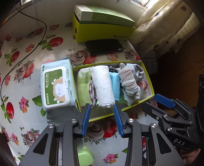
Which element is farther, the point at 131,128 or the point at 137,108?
the point at 137,108

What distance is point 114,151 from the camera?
0.195 meters

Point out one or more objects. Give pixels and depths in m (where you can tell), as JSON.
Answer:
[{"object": "open yellow-green box", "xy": [146, 75], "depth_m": 0.287}, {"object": "rolled striped cloth", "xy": [128, 83], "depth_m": 0.198}, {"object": "rolled white towel", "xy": [102, 86], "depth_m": 0.174}, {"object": "stacked green carton", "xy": [102, 26], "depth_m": 0.235}, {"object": "green cup", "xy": [84, 157]}, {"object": "black cable", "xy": [39, 43]}]

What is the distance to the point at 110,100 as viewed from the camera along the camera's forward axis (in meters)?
0.167

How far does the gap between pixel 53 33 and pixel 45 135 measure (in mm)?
413

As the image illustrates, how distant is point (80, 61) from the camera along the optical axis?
25.8 centimetres

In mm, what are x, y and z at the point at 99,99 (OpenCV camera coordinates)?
(-5, 30, 174)

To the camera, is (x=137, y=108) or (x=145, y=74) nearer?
(x=137, y=108)

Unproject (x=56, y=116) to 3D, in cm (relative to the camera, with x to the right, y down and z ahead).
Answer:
(-10.9, 7.6, 15.8)

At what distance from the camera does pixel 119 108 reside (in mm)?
106

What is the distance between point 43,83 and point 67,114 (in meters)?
0.091

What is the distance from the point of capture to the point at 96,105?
0.187 metres

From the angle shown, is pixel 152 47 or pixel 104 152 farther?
pixel 152 47

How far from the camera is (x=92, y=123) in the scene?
211mm

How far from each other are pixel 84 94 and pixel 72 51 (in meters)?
0.178

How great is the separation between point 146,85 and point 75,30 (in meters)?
0.357

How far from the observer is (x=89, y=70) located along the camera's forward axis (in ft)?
0.658

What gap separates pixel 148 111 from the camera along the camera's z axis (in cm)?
11.2
